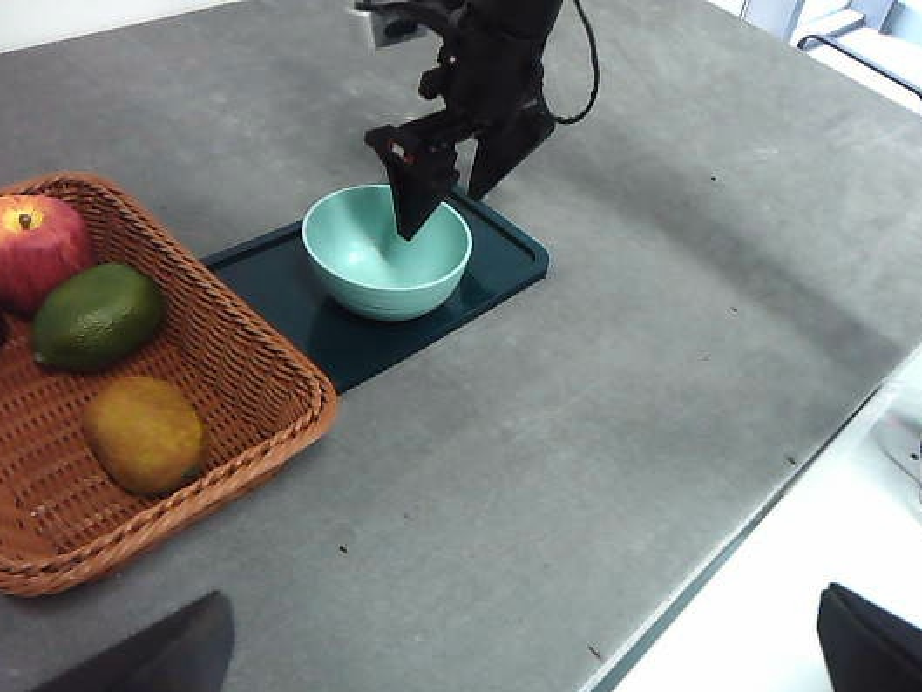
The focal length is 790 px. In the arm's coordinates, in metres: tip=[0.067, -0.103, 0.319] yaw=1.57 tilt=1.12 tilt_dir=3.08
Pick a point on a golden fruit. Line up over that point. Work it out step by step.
Golden fruit: at (143, 434)
Spot straight below the gripper: below the picture
Error right in the picture ≈ -0.182 m
Error up in the picture ≈ 0.226 m
Picture right, in the arm's axes = (cos(yaw), sin(yaw)) = (cos(1.57), sin(1.57)) = (0.001, 1.000)
Picture up, in the arm's axes = (-sin(yaw), cos(yaw)) = (-1.000, 0.001)
Move = error right × picture right + error up × picture up = -0.182 × (0.001, 1.000) + 0.226 × (-1.000, 0.001) = (-0.226, -0.182) m
Goal = tip + move = (0.067, -0.103) + (-0.226, -0.182) = (-0.159, -0.285) m
Distance to move = √((-0.226)² + (-0.182)²) = 0.290 m
Already lined up (within 0.02 m)? 0.290 ≥ 0.02, so no
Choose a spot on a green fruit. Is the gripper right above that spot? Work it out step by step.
Green fruit: at (96, 314)
Spot straight below the gripper: below the picture
Error right in the picture ≈ -0.234 m
Error up in the picture ≈ 0.312 m
Picture right, in the arm's axes = (cos(yaw), sin(yaw)) = (cos(1.57), sin(1.57)) = (0.001, 1.000)
Picture up, in the arm's axes = (-sin(yaw), cos(yaw)) = (-1.000, 0.001)
Move = error right × picture right + error up × picture up = -0.234 × (0.001, 1.000) + 0.312 × (-1.000, 0.001) = (-0.312, -0.234) m
Goal = tip + move = (0.067, -0.103) + (-0.312, -0.234) = (-0.245, -0.337) m
Distance to move = √((-0.312)² + (-0.234)²) = 0.390 m
Lined up (within 0.02 m)? 0.390 ≥ 0.02, so no
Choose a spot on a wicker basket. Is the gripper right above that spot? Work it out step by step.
Wicker basket: at (28, 506)
Spot straight below the gripper: below the picture
Error right in the picture ≈ -0.246 m
Error up in the picture ≈ 0.205 m
Picture right, in the arm's axes = (cos(yaw), sin(yaw)) = (cos(1.57), sin(1.57)) = (0.001, 1.000)
Picture up, in the arm's axes = (-sin(yaw), cos(yaw)) = (-1.000, 0.001)
Move = error right × picture right + error up × picture up = -0.246 × (0.001, 1.000) + 0.205 × (-1.000, 0.001) = (-0.205, -0.246) m
Goal = tip + move = (0.067, -0.103) + (-0.205, -0.246) = (-0.138, -0.349) m
Distance to move = √((-0.205)² + (-0.246)²) = 0.320 m
Lined up (within 0.02 m)? 0.320 ≥ 0.02, so no
